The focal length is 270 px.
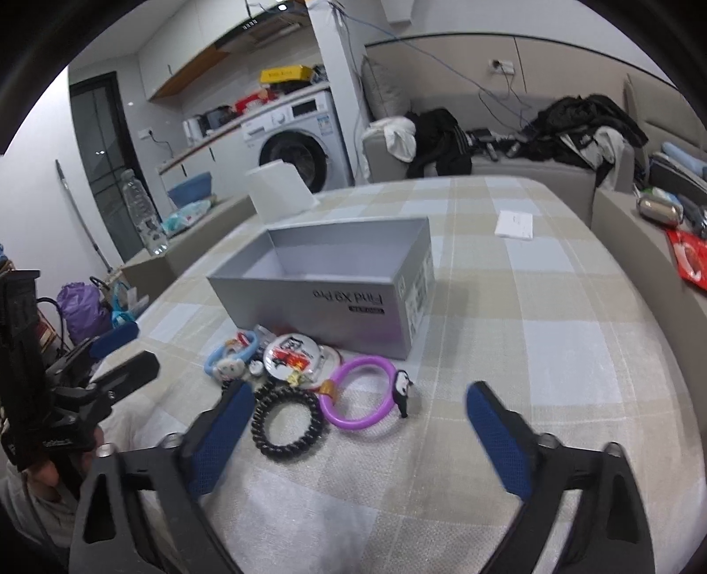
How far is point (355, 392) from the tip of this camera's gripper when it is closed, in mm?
47

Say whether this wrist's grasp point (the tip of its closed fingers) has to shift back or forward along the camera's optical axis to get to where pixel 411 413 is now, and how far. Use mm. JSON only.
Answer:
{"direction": "forward", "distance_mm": 21}

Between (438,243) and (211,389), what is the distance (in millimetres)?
278

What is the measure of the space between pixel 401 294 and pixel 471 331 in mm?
70

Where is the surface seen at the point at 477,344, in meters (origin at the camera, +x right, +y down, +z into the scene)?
(0.082, 0.027, 0.178)

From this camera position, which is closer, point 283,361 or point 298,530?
point 298,530

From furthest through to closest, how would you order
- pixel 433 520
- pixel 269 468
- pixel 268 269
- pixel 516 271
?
pixel 268 269 > pixel 516 271 > pixel 269 468 > pixel 433 520

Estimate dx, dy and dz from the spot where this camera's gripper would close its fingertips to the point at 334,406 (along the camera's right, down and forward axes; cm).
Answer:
(-1.8, 2.8, 3.7)

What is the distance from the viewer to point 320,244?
0.266 metres

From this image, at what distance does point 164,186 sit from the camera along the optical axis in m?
1.750

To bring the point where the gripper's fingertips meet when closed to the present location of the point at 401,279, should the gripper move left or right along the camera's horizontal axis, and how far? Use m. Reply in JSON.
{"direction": "right", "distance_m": 0.022}

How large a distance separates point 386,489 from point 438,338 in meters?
0.111

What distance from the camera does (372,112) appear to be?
4.014ft

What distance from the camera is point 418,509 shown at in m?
0.104

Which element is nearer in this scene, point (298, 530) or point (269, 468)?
point (298, 530)

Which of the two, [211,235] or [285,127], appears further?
[285,127]

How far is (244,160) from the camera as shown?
147.4 cm

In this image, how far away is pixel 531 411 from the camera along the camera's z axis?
127 millimetres

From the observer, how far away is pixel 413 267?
178mm

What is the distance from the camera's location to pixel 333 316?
18.2cm

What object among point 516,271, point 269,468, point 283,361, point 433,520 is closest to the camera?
point 433,520

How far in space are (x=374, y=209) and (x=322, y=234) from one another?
21.2cm

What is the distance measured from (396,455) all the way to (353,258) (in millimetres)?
185

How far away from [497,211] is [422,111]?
4.793 ft

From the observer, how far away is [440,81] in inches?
47.88

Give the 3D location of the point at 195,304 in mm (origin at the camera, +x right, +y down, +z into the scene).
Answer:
(-229, -2, 327)

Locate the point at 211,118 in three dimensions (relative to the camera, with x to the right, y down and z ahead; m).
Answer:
(-1.058, -1.331, 1.366)
